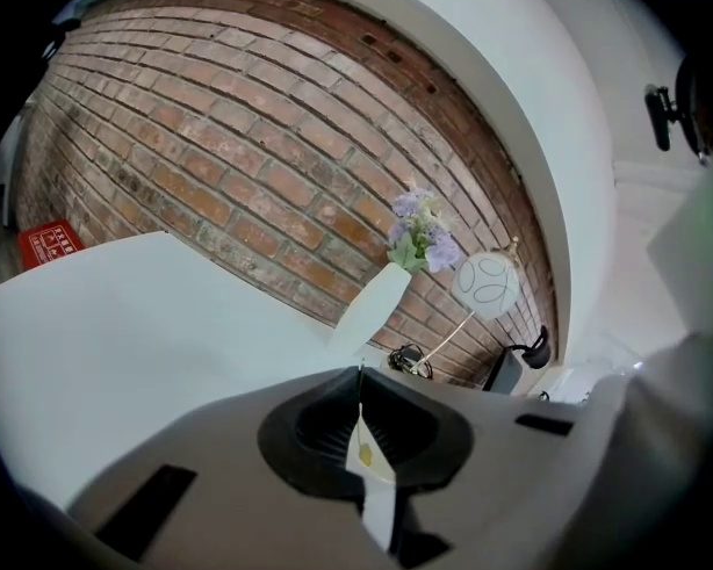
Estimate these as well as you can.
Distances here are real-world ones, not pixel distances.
The straight-line distance between the point at column 292, row 236 and the point at column 453, row 157 is 42.8 cm.
The straight-line distance between the point at column 520, row 337 and the point at column 273, row 300 is 119.0 cm.
The straight-line distance between the point at column 513, row 280 and the point at column 331, row 257 is 35.4 cm.
Measured from the camera, the point at column 272, row 247 is 33.5 cm away.
The range from the camera to the point at column 292, row 236 is 33.6 cm.
The photo places the point at column 520, row 337 at a depth of 74.1 cm.
